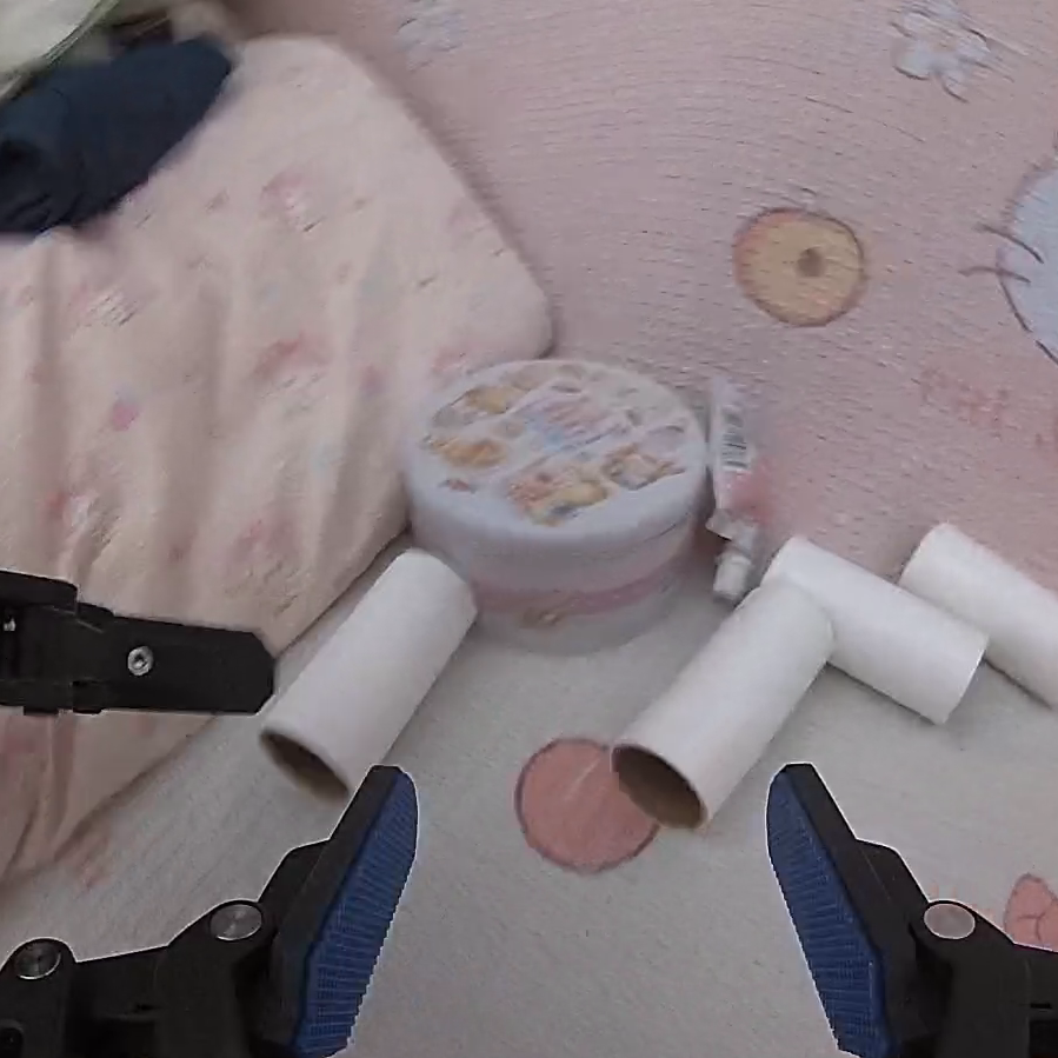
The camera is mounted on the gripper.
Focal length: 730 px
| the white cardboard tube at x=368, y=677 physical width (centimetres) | 4.2 |
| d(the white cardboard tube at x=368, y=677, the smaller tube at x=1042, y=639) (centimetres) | 28.5 |
